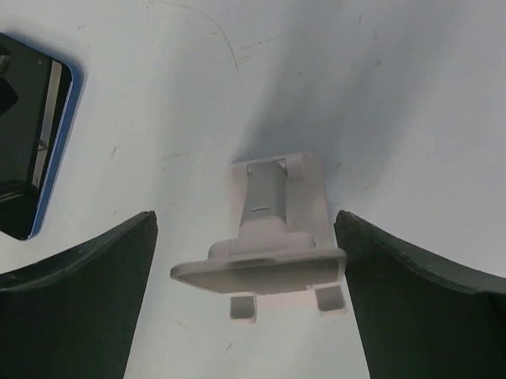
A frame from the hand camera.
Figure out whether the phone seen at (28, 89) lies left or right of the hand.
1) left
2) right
1)
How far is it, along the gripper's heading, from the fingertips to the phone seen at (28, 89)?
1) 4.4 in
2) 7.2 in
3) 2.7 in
1)
